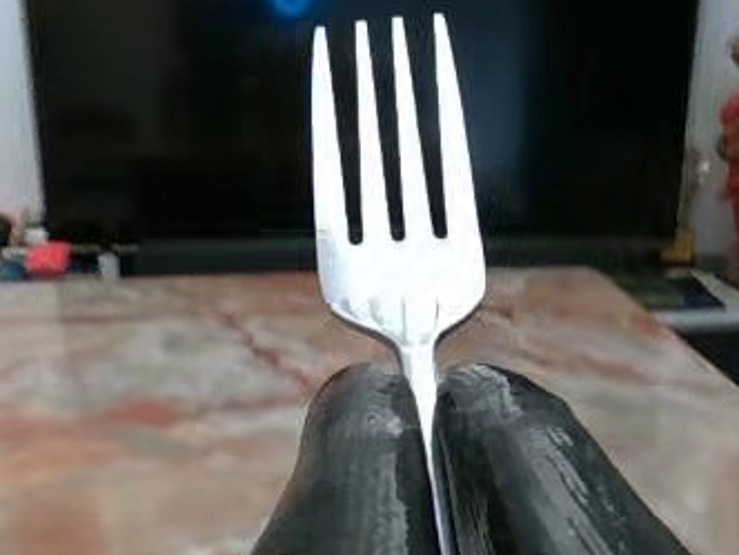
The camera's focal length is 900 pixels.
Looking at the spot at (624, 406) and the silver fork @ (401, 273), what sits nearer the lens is the silver fork @ (401, 273).
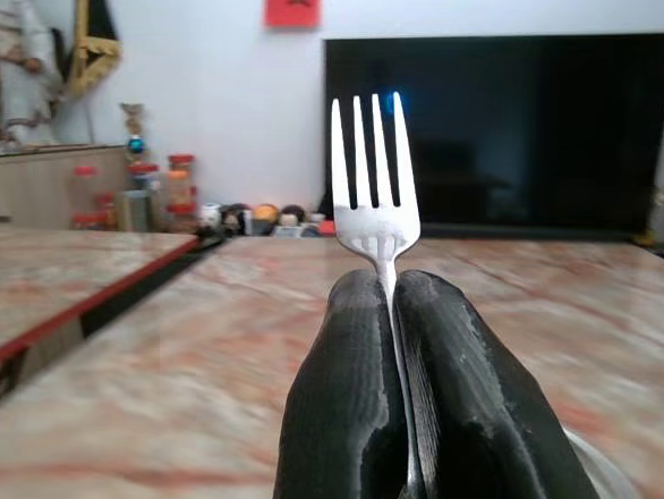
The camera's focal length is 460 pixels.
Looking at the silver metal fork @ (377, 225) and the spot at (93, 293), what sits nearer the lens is the silver metal fork @ (377, 225).
